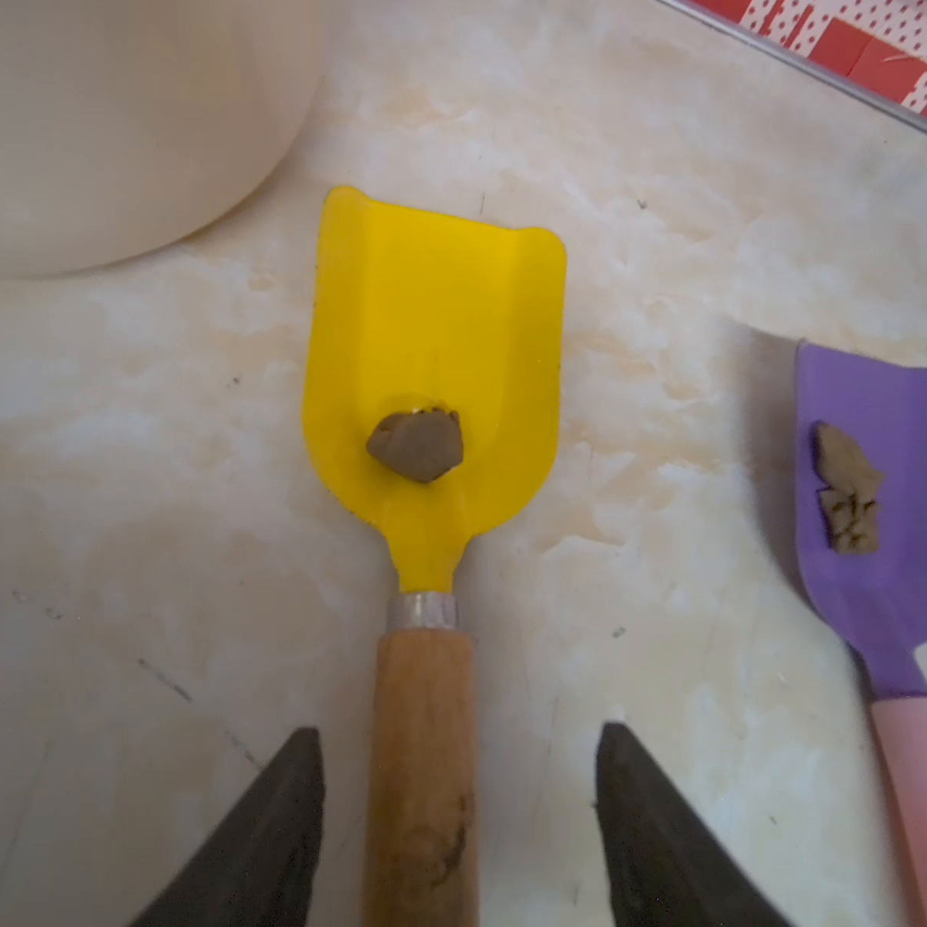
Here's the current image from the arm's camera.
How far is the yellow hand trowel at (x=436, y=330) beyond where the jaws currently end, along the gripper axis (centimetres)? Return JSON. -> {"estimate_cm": 8.5}
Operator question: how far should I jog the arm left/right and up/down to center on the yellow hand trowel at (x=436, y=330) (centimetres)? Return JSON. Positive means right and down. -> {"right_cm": -0.6, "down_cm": -5.2}
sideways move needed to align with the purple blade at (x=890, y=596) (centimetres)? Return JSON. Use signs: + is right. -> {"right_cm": 13.4}
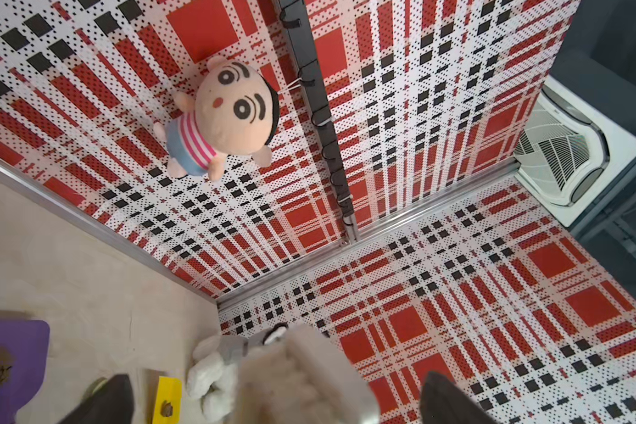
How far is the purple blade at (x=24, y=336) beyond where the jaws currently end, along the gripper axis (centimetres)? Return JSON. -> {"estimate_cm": 19.3}
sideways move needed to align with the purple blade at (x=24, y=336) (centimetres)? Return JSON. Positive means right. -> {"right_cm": -28.6}
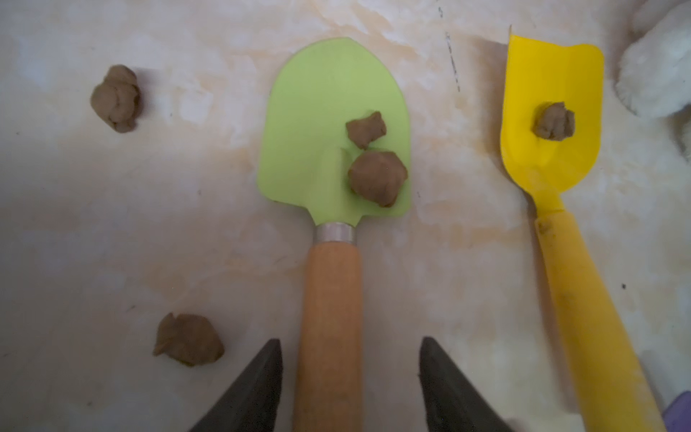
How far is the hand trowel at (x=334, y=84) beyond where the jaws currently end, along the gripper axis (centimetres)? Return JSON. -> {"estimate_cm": 8.5}
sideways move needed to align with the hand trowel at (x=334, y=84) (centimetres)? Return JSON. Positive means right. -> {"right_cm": -0.8}
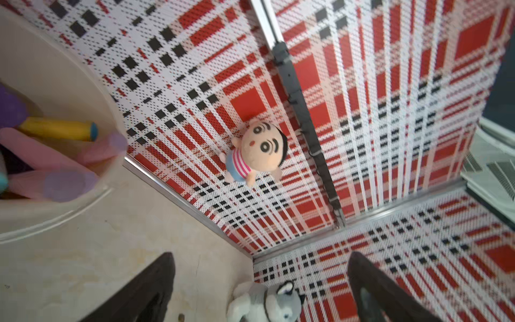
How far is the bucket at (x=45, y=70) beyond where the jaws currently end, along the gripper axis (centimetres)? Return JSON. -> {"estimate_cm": 19.5}
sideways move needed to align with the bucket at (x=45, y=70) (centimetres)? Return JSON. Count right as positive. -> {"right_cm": -27.8}
